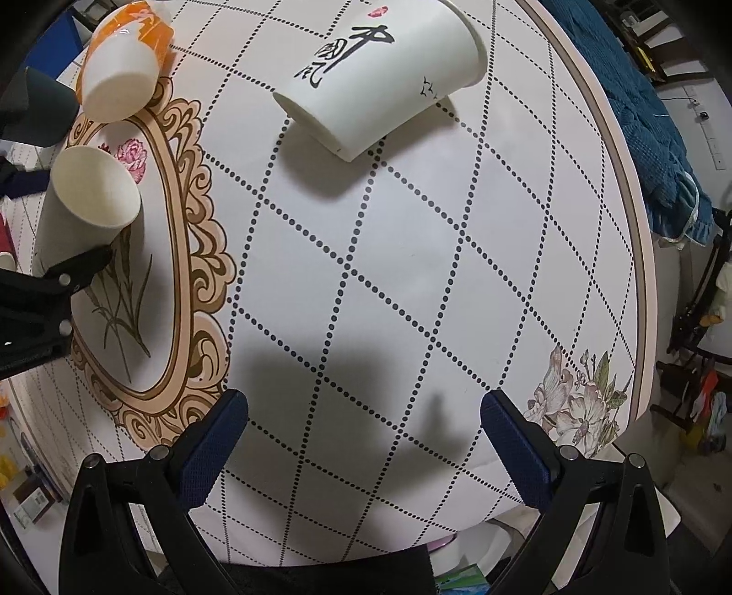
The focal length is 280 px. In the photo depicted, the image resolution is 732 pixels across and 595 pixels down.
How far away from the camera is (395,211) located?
5.71 inches

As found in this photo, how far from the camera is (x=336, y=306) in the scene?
0.153 m

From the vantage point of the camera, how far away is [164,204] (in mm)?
137

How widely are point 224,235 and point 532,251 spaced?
0.186 meters

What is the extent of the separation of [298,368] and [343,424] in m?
0.046

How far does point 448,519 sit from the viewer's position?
0.186 metres

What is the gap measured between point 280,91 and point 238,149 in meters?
0.063

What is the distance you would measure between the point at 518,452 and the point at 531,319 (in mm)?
111

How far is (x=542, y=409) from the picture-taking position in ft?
0.561

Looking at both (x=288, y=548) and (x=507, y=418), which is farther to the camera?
(x=288, y=548)

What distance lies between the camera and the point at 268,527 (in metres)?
0.182

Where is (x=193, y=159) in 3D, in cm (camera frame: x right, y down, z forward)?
(-10.5, -9.4, 13.3)

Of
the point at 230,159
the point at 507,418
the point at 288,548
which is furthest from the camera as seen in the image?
the point at 288,548

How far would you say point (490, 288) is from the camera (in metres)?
0.154

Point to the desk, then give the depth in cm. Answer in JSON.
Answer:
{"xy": [412, 275], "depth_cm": 15.1}

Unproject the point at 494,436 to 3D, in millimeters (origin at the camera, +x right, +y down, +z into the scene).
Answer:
(52, 50, 95)

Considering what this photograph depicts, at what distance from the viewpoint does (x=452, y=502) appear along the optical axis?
182mm

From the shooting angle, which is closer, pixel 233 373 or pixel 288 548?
pixel 233 373
